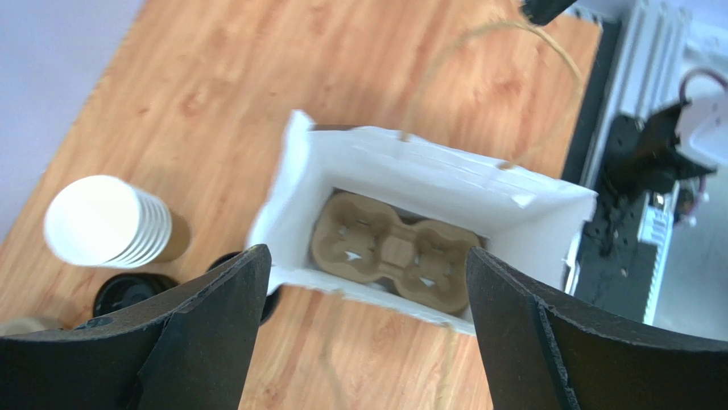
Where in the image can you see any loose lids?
(128, 292)
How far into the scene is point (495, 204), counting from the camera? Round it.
Point (495, 204) appears at a camera distance of 35 cm.
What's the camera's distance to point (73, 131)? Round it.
Measured from the camera, point (73, 131) is 54 cm away.
